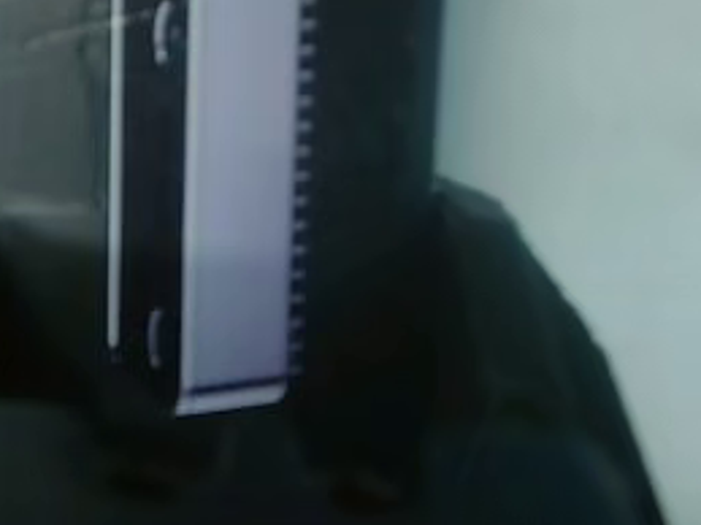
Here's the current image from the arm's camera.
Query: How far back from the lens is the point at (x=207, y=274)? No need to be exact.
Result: around 9 cm
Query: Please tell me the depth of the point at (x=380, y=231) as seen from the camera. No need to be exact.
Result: around 9 cm
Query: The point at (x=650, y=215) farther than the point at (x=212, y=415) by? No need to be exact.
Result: around 7 cm
